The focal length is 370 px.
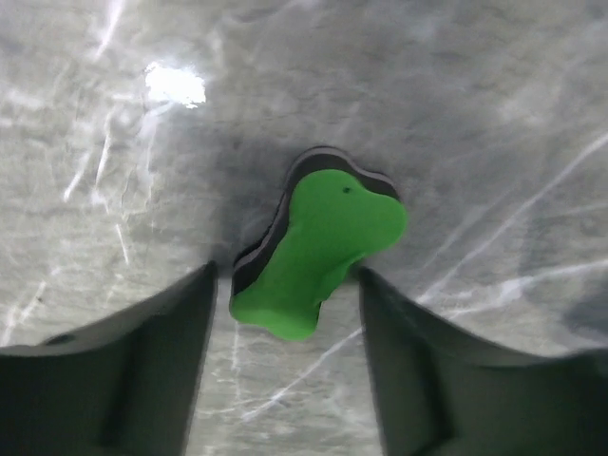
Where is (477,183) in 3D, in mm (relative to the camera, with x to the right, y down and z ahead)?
(60, -16, 126)

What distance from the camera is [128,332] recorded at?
0.257ft

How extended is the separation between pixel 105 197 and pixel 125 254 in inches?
1.06

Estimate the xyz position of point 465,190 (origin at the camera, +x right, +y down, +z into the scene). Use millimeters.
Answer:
(56, -14, 128)

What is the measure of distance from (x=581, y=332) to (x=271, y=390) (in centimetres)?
15.5

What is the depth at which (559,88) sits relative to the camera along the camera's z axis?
4.23 inches

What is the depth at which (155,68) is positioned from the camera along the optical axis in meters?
0.108

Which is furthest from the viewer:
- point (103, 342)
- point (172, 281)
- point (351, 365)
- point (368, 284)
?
point (351, 365)

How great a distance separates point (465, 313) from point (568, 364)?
136mm

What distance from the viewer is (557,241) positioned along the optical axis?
0.139 metres

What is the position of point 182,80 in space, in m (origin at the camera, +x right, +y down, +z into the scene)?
(-0.036, -0.045, 0.110)

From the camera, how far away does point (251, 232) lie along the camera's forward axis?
0.464ft

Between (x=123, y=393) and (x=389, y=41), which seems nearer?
(x=123, y=393)

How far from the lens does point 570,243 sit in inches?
5.49

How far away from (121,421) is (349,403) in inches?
6.31

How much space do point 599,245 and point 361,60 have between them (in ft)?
0.379

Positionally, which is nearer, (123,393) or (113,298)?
(123,393)

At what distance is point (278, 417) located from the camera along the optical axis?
0.221m

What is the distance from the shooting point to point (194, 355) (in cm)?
11.9

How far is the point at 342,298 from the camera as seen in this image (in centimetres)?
16.0

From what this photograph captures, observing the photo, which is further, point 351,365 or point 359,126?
point 351,365

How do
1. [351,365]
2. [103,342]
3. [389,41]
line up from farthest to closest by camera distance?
[351,365], [389,41], [103,342]

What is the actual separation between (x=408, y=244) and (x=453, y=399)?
0.284ft
